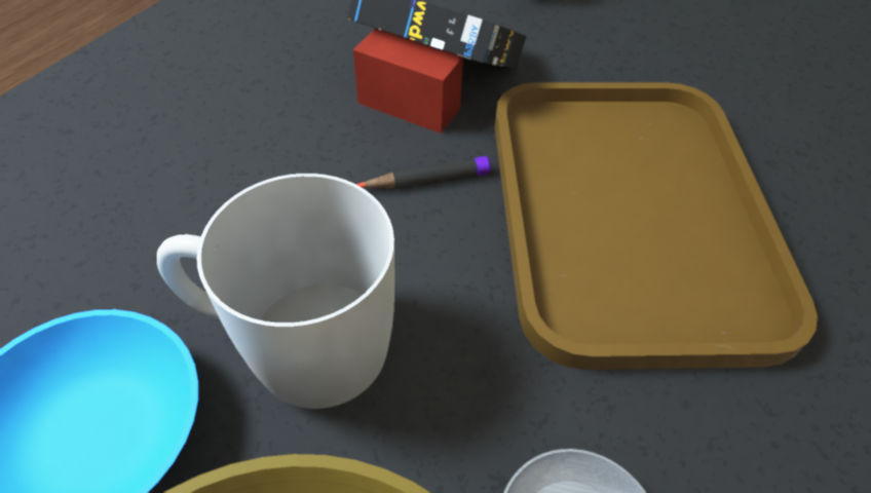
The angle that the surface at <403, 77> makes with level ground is 90 degrees.
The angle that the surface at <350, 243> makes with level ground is 87 degrees.
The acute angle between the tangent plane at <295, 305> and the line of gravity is 90 degrees.
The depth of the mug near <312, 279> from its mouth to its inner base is 0.082 m.
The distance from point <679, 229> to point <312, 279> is 0.226 m.
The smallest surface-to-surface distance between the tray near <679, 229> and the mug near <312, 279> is 0.072 m.
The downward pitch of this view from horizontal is 52 degrees.
